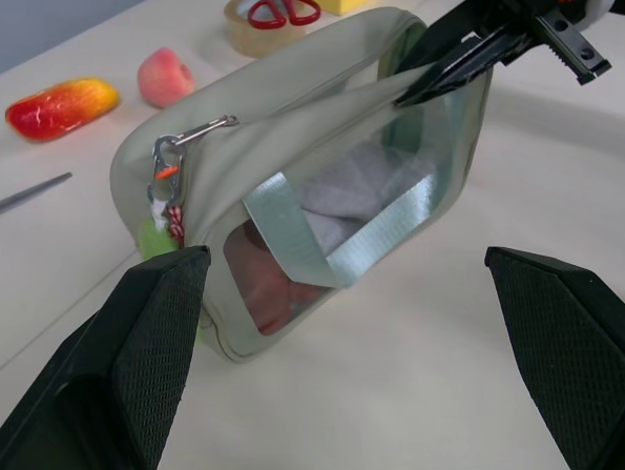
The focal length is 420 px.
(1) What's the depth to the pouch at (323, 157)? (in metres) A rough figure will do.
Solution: 0.21 m
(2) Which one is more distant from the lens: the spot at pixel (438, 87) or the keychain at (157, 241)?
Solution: The spot at pixel (438, 87)
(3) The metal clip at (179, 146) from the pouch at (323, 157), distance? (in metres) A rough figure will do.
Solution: 0.07 m
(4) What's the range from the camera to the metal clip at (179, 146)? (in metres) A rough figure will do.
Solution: 0.19 m
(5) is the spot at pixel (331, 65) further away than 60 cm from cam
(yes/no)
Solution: No
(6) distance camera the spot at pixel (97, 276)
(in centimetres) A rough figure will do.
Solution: 33 cm
